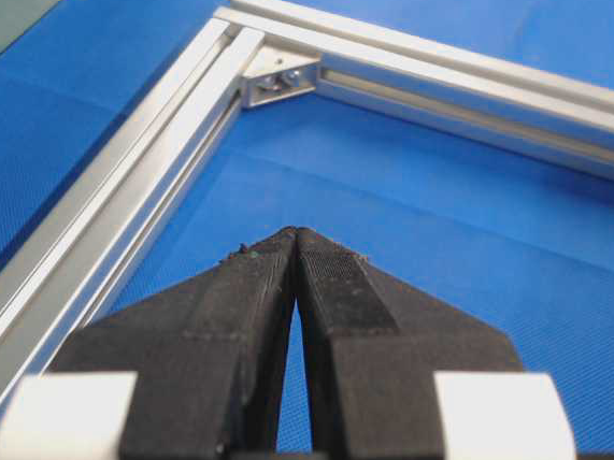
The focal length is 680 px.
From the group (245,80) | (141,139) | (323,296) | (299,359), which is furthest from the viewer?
(245,80)

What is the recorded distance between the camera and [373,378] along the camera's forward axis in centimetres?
7.0

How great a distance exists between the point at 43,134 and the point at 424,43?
0.606 ft

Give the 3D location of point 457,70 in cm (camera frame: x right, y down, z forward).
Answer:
(7.2, -7.6, 32.7)

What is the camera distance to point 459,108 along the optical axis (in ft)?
1.076

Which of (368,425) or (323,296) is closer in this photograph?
(368,425)

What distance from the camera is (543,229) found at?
30.2cm

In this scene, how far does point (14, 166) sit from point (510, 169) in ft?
0.743

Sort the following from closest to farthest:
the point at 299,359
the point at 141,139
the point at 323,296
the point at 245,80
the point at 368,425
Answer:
the point at 368,425, the point at 323,296, the point at 299,359, the point at 141,139, the point at 245,80

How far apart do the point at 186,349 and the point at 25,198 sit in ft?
0.790

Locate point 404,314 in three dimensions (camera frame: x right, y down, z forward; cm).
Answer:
(1.2, 1.1, 8.7)

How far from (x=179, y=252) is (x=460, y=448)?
0.224 m

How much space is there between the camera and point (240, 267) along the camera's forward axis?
114mm

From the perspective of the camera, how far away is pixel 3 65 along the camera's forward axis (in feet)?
1.117

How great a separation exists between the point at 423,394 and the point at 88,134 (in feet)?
0.910

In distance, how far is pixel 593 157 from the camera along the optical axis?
1.047 feet

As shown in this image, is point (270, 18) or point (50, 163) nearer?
point (50, 163)

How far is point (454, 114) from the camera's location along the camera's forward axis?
12.84 inches

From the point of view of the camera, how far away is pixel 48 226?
0.252m

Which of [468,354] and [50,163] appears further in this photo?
[50,163]

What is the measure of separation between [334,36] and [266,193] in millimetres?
92

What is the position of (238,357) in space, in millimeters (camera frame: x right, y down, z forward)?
(-7, 14, 74)

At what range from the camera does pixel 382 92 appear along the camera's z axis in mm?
331
